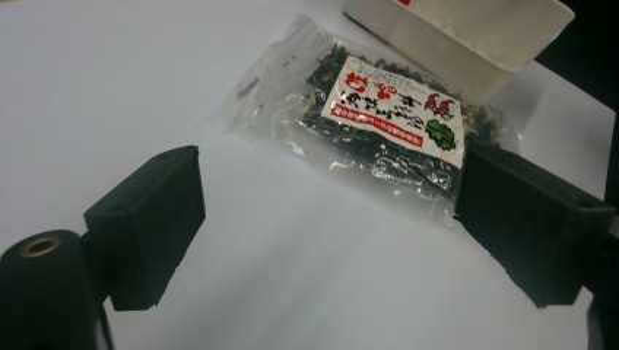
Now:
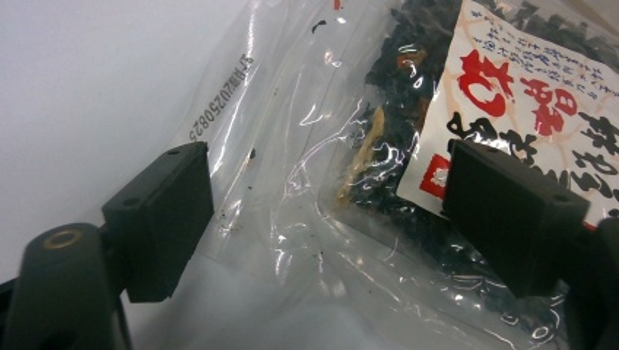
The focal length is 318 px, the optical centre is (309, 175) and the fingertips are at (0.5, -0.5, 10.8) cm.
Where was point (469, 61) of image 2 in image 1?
[350, 75]
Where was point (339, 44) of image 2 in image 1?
[295, 70]
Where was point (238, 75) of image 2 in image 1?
[254, 83]
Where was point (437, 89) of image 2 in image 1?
[335, 83]
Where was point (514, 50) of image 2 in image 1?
[371, 73]
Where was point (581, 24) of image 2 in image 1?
[406, 66]
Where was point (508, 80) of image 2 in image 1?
[367, 82]
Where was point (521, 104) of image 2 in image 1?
[372, 89]
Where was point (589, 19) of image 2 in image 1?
[412, 65]
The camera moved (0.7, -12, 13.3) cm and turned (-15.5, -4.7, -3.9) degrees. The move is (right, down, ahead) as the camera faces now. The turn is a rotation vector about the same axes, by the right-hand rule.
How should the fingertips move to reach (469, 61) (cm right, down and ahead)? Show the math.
Match in image 1: (350, 75)
Lens distortion: small
Corrected for the turn = (350, 75) rotated by (15.5, 4.7, 3.9) degrees = (396, -29)
Disparity in y = -29 - 61 = -90 px
Pixels from centre = -29 - 175 = -204 px
Depth = (focal length × move down - pixels from centre × move ahead) / disparity = (318 × (-12) - (-204) × 13.3) / (-90) = (-3816 - (-2713.2)) / (-90) = -1102.8 / (-90) = 12.3 cm
Right of the camera = (x - centre x) × depth / focal length = (469 - 309) × 12.3 / 318 = 6.2 cm
Down from the camera = (y - centre y) × depth / focal length = (61 - 175) × 12.3 / 318 = -4.4 cm
From the fingertips = (right, down, depth) - fingertips = (6.2, -4.4, 12.3) - (0.5, -0.5, 10.8) = (5.7, -3.9, 1.5) cm
Between the fingers? no
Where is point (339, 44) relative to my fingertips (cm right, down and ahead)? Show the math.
Match in image 1: (295, 70)
Lens distortion: small
Corrected for the turn = (295, 70) rotated by (15.5, 4.7, 3.9) degrees = (333, -38)
Disparity in y = -38 - 44 = -82 px
Pixels from centre = -38 - 175 = -213 px
Depth = (focal length × move down - pixels from centre × move ahead) / disparity = (318 × (-12) - (-213) × 13.3) / (-82) = (-3816 - (-2832.9)) / (-82) = -983.1 / (-82) = 12.0 cm
Right of the camera = (x - centre x) × depth / focal length = (339 - 309) × 12.0 / 318 = 1.1 cm
Down from the camera = (y - centre y) × depth / focal length = (44 - 175) × 12.0 / 318 = -4.9 cm
From the fingertips = (right, down, depth) - fingertips = (1.1, -4.9, 12.0) - (0.5, -0.5, 10.8) = (0.6, -4.4, 1.2) cm
Between the fingers? no
